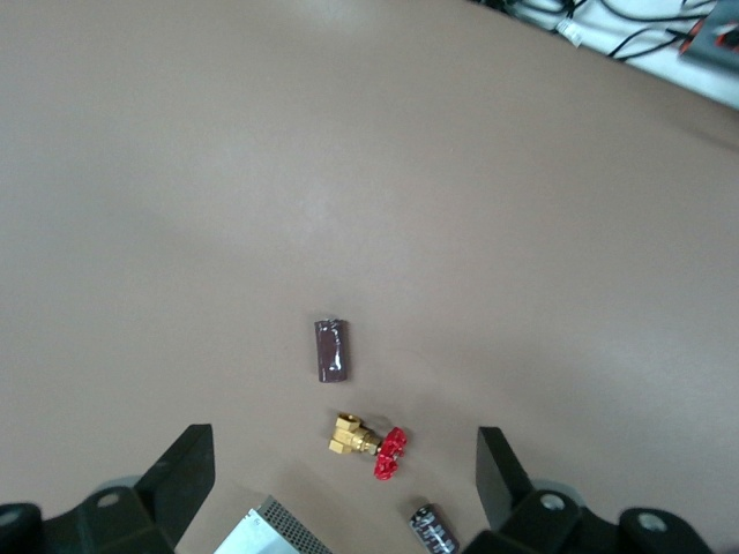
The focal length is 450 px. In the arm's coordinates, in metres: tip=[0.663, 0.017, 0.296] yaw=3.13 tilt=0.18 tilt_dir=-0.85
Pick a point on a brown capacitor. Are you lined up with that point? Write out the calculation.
Brown capacitor: at (329, 329)
Spot straight below the gripper: (399, 353)
Offset right in the picture: about -0.067 m
Offset up in the picture: about 0.027 m
Picture right, in the arm's axes = (cos(yaw), sin(yaw)) = (cos(3.13), sin(3.13)) = (-1.000, 0.012)
Picture up, in the arm's axes = (-sin(yaw), cos(yaw)) = (-0.012, -1.000)
Move = offset right * picture right + offset up * picture up = -0.067 * (-1.000, 0.012) + 0.027 * (-0.012, -1.000) = (0.067, -0.028) m
Goal = tip + move = (0.663, 0.017) + (0.067, -0.028) = (0.730, -0.011) m
Length of the move = sqrt(0.067^2 + (-0.028)^2) = 0.073 m
Lined up (within 0.02 m)? 0.073 >= 0.02, so no
